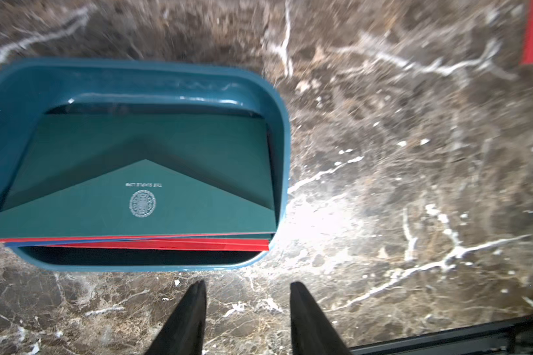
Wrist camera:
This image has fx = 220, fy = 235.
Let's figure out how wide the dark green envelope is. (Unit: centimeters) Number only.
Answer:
10.8
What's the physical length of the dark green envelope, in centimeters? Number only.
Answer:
21.8
